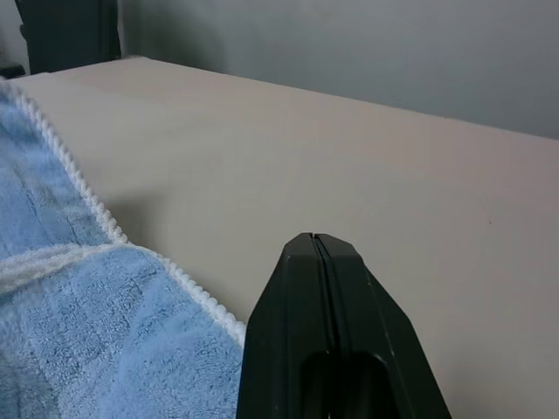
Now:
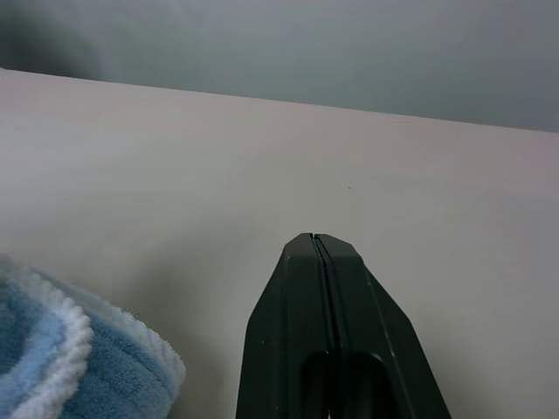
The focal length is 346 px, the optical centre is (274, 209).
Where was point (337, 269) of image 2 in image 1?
on the gripper
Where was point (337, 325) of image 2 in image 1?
on the gripper
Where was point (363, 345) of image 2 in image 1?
on the gripper
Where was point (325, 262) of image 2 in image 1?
on the gripper
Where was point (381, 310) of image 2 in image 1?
on the gripper
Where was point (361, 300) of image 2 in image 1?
on the gripper
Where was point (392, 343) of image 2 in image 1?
on the gripper
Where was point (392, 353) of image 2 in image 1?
on the gripper
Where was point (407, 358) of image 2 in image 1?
on the gripper
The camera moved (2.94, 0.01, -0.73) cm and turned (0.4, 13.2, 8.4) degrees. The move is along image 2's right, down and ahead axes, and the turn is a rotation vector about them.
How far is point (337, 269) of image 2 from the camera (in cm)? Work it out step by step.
Same point in image 1: it moves with the camera, so can't triangulate
Estimated depth ~ 7.2 cm
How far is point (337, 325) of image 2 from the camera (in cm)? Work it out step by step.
Same point in image 1: it moves with the camera, so can't triangulate
Estimated depth ~ 6.2 cm
